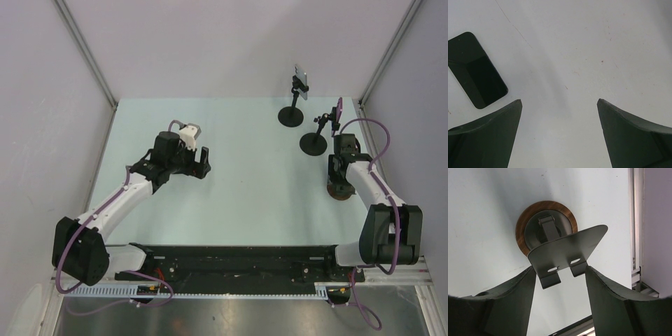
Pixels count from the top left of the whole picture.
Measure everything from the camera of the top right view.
* **the black phone at (x=476, y=70) from gripper fingertips (centimeters):** 21.0
